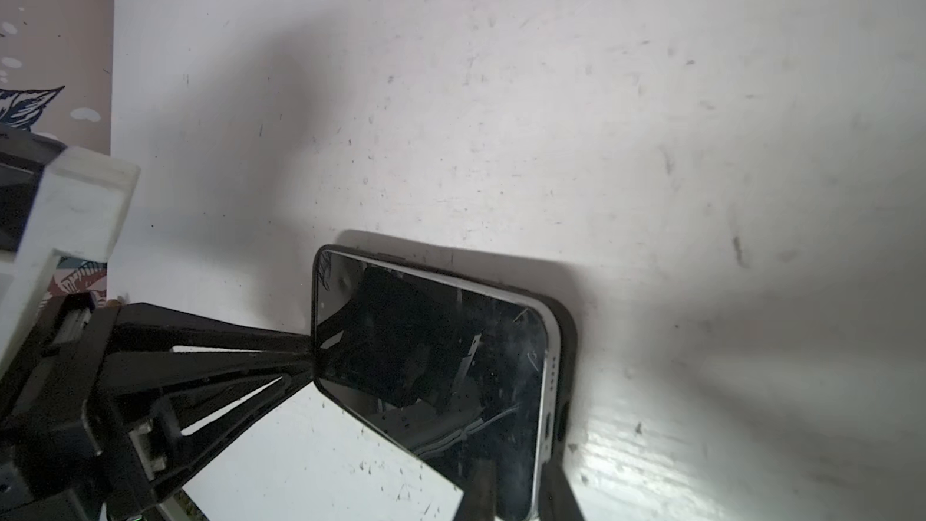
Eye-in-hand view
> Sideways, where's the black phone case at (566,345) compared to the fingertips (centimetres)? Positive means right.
1.8
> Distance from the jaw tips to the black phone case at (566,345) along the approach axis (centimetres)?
4.4
